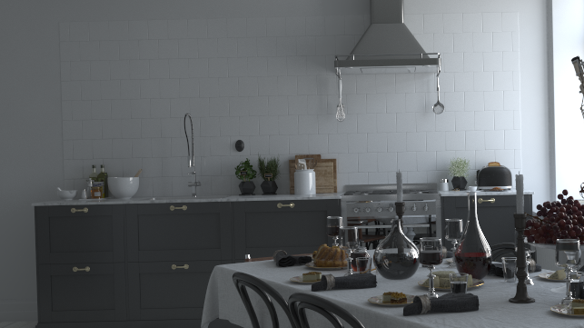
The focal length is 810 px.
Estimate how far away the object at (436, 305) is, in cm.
258.6
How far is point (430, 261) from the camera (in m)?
2.768
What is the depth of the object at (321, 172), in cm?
685.3
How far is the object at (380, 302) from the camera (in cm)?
276.8
